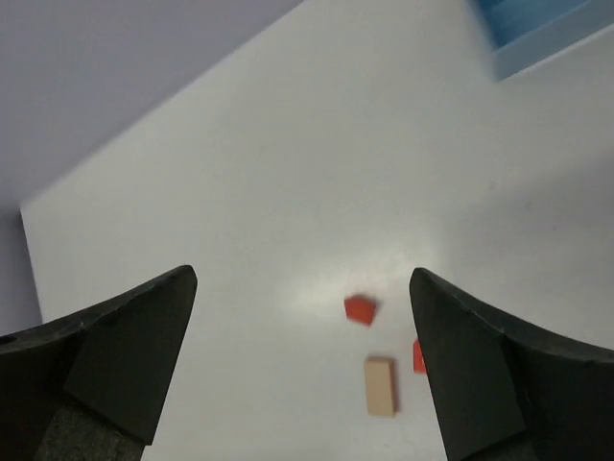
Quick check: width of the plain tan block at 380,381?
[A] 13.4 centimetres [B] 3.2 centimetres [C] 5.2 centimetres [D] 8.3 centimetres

[B] 3.2 centimetres

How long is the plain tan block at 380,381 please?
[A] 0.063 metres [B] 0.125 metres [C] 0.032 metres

[A] 0.063 metres

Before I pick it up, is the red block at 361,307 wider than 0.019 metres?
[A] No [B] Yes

[B] Yes

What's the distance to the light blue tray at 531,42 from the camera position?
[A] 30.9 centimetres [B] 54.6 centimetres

[A] 30.9 centimetres

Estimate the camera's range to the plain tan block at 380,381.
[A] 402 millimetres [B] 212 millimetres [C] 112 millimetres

[A] 402 millimetres

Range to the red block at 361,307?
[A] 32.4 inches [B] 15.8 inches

[B] 15.8 inches

